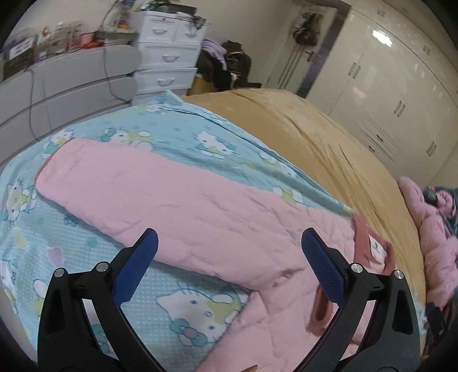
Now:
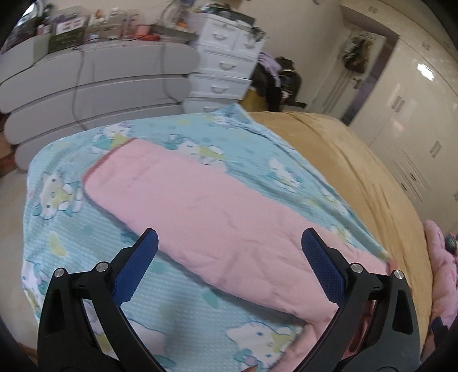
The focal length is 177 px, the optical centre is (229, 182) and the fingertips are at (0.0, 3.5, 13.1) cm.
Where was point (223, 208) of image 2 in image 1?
[140, 180]
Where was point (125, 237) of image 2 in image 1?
[67, 220]
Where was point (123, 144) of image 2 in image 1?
[63, 144]
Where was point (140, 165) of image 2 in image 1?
[75, 158]
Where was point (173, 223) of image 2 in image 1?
[99, 199]
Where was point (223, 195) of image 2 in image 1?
[141, 168]
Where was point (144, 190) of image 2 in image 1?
[76, 177]
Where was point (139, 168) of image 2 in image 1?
[74, 161]
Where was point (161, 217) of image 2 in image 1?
[89, 196]
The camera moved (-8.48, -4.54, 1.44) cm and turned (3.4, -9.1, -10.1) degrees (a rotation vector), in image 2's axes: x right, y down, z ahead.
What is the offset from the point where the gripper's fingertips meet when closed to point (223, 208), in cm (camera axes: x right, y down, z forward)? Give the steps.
In image 1: (140, 180)
Lens distortion: too large to triangulate
Depth by eye ≈ 24.7 cm
Right of the camera ≈ -0.9 cm
Down from the camera ≈ 3.8 cm
From the fingertips = (right, down, depth) − fingertips = (-0.9, 3.8, 24.7) − (0.0, 3.5, 13.1) = (-0.9, 0.3, 11.6) cm
Between the fingers? no
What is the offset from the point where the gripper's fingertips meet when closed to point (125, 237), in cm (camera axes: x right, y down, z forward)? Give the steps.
In image 1: (67, 220)
Lens distortion: too large to triangulate
Depth by eye ≈ 19.8 cm
Right of the camera ≈ -13.9 cm
Down from the camera ≈ 7.4 cm
From the fingertips = (right, down, depth) − fingertips = (-13.9, 7.4, 19.8) − (0.0, 3.5, 13.1) = (-13.9, 3.9, 6.7) cm
Between the fingers? no
